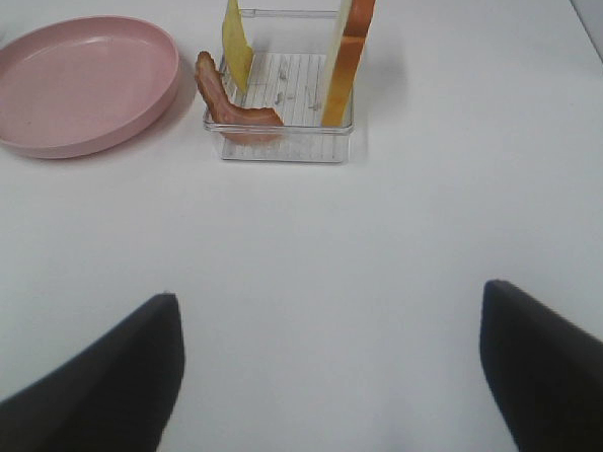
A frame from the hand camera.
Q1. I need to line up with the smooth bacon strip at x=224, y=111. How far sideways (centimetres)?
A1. Left by 8.1 cm

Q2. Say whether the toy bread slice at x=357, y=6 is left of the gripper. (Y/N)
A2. N

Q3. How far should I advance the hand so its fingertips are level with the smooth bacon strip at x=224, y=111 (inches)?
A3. 13.6 in

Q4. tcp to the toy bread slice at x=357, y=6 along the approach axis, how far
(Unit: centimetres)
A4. 33.2 cm

